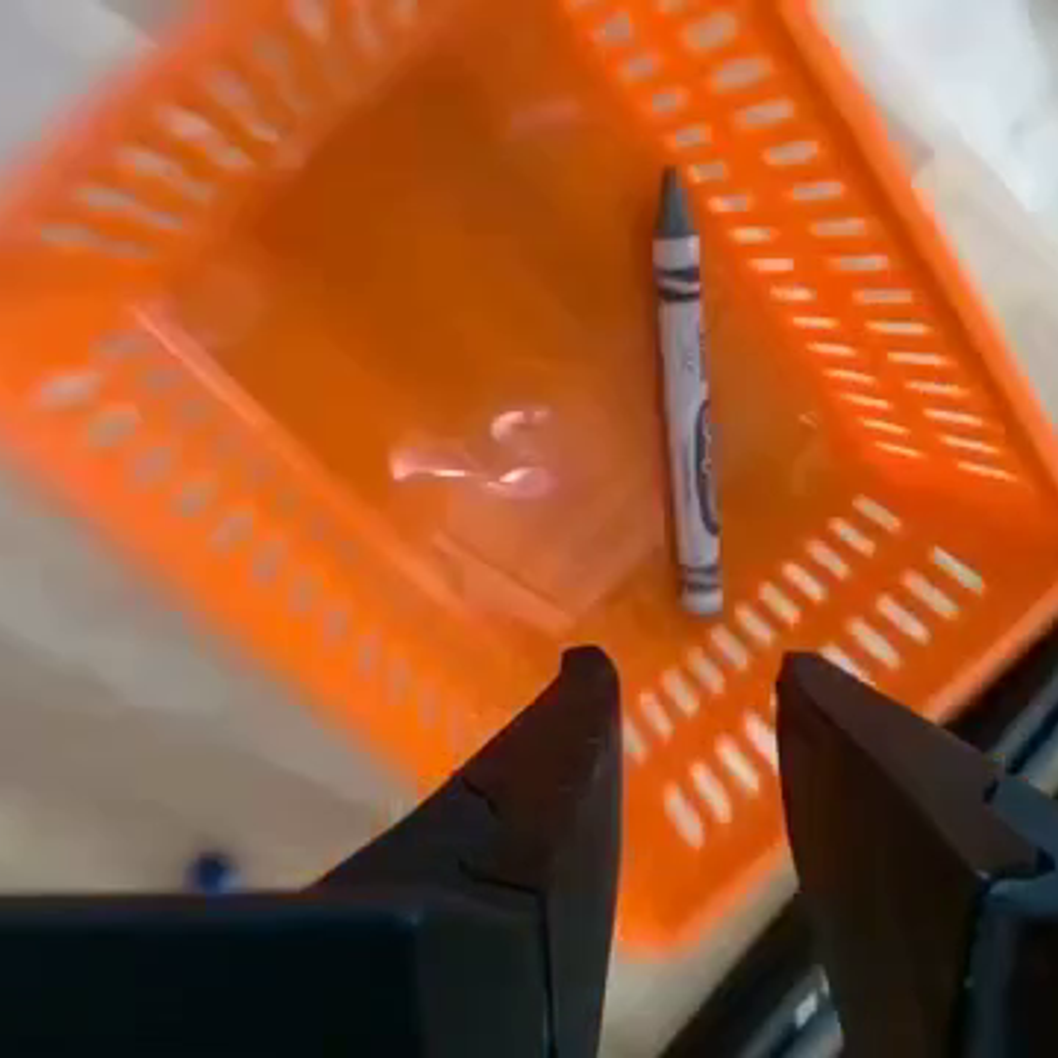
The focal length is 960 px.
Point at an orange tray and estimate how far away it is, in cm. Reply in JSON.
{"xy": [900, 383], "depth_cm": 18.0}
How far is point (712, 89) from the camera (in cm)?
15.2
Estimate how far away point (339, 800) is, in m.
0.207
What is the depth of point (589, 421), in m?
0.194
